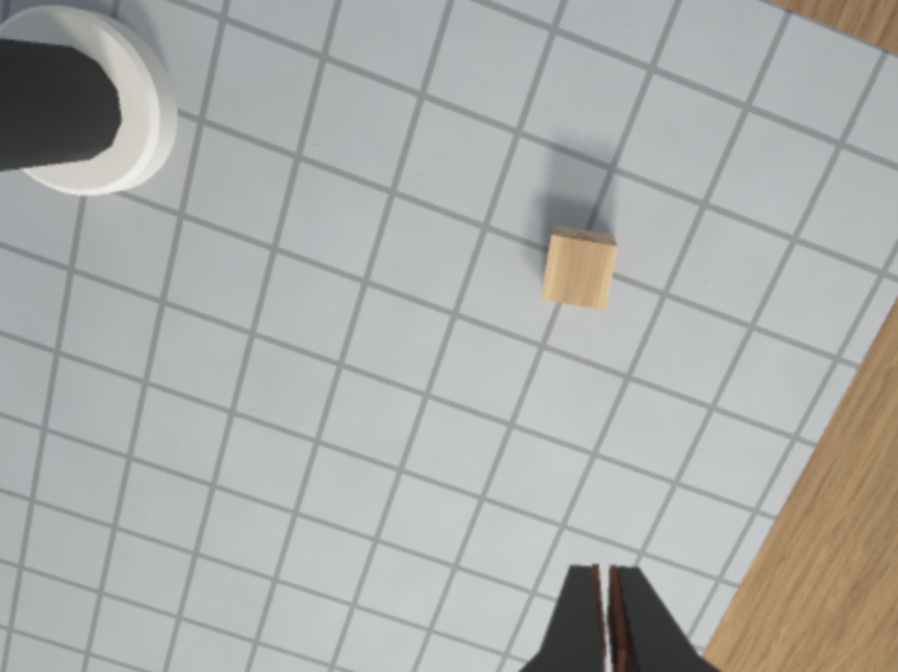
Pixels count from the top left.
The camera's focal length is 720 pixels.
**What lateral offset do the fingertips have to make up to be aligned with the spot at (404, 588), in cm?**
Best guess: 10.3 centimetres left.

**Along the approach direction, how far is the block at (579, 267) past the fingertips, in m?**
The block at (579, 267): 0.243 metres.

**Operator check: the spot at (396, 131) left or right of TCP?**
That's left.

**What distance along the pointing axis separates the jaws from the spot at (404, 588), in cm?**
About 27.3 centimetres.

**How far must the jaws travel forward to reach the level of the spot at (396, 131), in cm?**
Approx. 27.9 centimetres.

